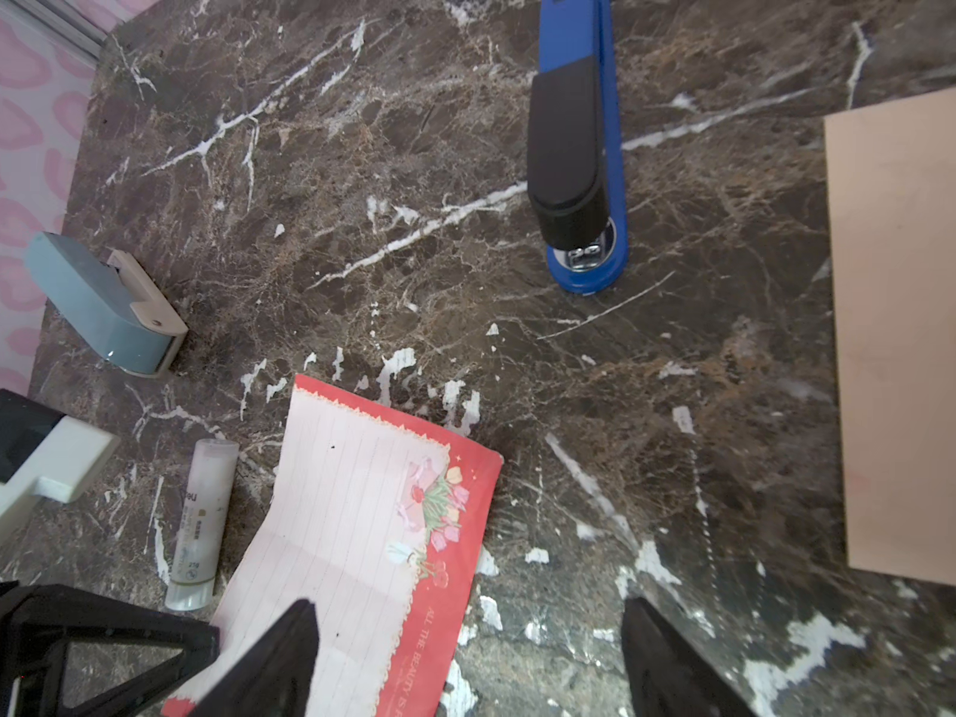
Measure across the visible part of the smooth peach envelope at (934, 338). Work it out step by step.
True size ~ 16.2 cm
Edge pixels: (934, 93), (934, 581)
Size in pixels = 581 - 93 = 488 px
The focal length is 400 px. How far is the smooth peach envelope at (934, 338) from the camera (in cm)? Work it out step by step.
Distance = focal length * true size / size in pixels = 400 * 16.2 / 488 = 13.3 cm
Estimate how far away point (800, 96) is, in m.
0.167
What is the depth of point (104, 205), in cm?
42.4
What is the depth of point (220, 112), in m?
0.355
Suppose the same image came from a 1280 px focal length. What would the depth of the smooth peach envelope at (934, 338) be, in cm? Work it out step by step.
Distance = focal length * true size / size in pixels = 1280 * 16.2 / 488 = 42.5 cm
